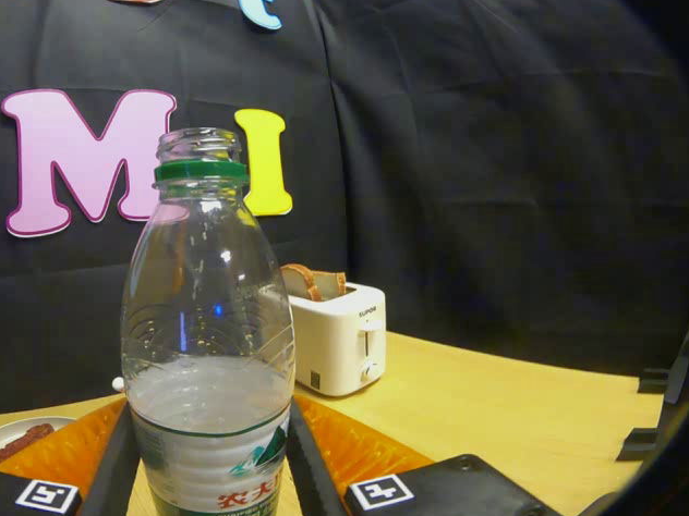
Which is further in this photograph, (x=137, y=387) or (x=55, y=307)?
(x=55, y=307)

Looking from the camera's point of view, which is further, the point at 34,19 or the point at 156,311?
the point at 34,19

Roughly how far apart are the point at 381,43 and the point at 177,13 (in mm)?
645

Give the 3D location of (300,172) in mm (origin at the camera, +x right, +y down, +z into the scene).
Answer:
(-104, -249, 886)

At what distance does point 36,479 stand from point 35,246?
0.509 m

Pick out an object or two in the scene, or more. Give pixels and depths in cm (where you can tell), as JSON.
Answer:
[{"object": "white toaster", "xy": [341, 340], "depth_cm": 46.3}, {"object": "wooden table", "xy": [490, 417], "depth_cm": 41.7}, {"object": "dark stand", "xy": [676, 382]}, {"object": "clear plastic bottle", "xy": [208, 360]}]

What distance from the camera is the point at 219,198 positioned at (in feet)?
0.326

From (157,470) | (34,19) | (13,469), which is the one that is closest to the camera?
(13,469)

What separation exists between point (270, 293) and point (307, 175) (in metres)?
0.844

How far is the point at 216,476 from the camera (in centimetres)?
9.1

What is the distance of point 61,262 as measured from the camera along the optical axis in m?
0.418

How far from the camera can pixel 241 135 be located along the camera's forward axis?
0.734 meters

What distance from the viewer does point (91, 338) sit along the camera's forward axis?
1.495 feet

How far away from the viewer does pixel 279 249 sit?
820mm

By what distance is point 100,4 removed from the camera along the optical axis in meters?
0.436

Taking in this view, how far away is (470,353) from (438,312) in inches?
15.33

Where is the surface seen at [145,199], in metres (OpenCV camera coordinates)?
(-0.337, -0.120, 0.540)

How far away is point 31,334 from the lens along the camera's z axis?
37.4 centimetres
